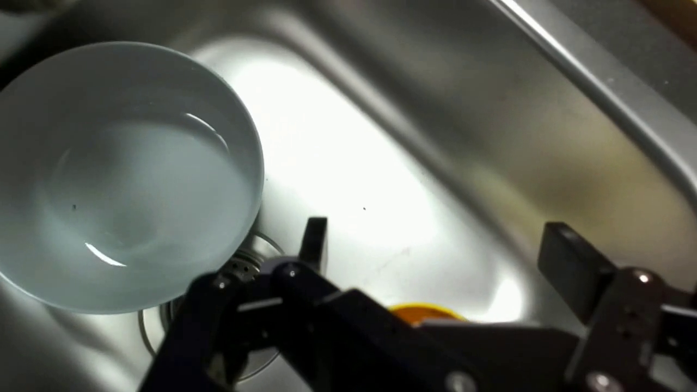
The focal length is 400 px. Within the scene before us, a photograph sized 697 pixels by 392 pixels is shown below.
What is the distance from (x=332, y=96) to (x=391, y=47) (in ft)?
0.252

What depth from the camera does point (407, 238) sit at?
34.3cm

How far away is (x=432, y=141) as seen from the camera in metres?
0.344

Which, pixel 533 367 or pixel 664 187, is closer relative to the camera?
pixel 533 367

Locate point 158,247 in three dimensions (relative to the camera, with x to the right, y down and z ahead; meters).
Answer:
(-0.153, 0.040, 0.318)

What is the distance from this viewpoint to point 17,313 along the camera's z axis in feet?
0.975

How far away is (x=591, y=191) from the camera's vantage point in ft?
0.860

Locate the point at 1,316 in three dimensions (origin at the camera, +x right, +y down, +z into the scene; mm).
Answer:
(-255, 86, 292)

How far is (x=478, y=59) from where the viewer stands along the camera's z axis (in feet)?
0.838

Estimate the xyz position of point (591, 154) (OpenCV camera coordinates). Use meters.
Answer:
(0.146, -0.026, 0.243)

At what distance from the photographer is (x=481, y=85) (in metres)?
0.269

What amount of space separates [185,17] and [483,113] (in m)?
0.259

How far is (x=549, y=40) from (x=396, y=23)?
110 millimetres

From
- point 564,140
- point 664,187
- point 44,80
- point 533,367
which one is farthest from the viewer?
point 44,80

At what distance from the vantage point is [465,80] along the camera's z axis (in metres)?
0.277

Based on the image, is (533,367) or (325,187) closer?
(533,367)

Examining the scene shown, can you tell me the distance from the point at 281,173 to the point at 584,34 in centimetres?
23.7

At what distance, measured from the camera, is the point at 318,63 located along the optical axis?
1.187 feet

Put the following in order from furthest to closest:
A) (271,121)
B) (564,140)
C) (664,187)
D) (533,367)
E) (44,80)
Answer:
(271,121) > (44,80) > (564,140) > (664,187) > (533,367)

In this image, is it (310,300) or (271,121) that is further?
(271,121)

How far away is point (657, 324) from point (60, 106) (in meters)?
0.361

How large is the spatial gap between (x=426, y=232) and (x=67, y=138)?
296 millimetres

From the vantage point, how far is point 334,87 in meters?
0.363
